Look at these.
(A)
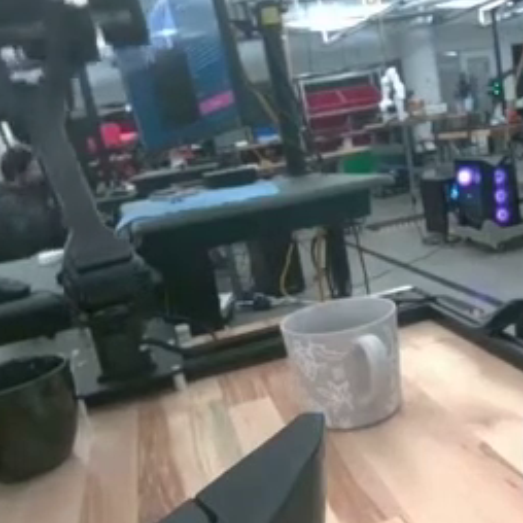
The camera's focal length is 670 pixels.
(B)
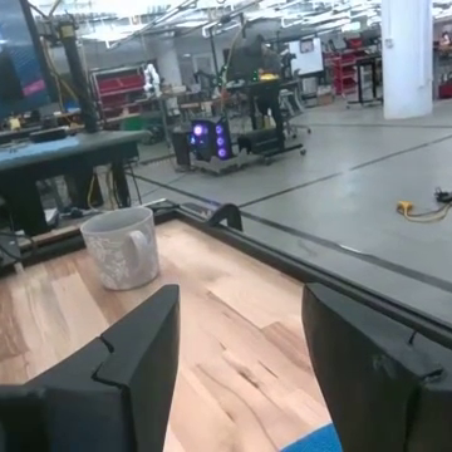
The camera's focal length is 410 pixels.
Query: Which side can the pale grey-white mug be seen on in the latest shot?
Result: Left
